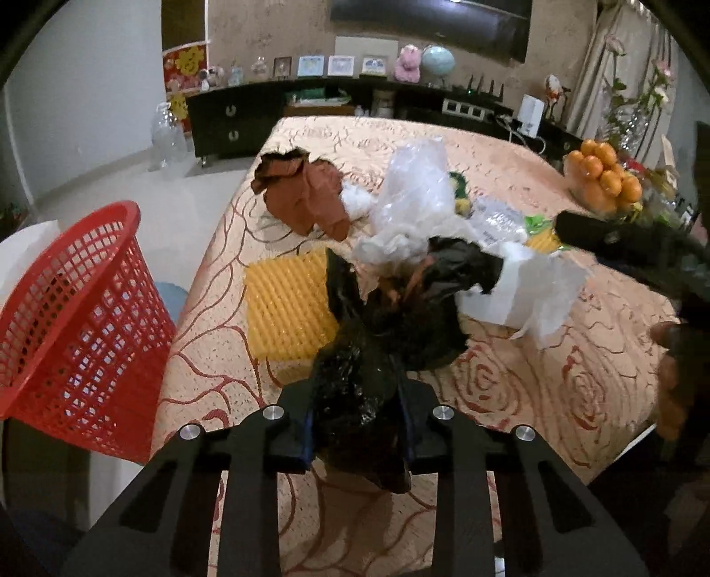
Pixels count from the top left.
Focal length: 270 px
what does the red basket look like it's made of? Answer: It looks like molded plastic.
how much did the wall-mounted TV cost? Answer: Can't tell the TV's price from a photo.
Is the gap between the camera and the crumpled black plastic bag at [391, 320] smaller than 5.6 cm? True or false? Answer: False
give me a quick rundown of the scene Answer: It's an indoor room with a table under a patterned cloth, strewn with crumpled bags and packaging, and a gripper in the foreground is at a black plastic bag. A red basket sits to the left and a bowl of orange fruit is on the right. Behind the table there's a dark cabinet with picture frames, a globe and a pink figure on top, and a TV on the wall above.
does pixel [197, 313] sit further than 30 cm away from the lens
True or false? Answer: False
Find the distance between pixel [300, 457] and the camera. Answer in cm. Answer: Approximately 6.2 cm
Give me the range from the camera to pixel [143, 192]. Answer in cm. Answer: Approximately 110.3 cm
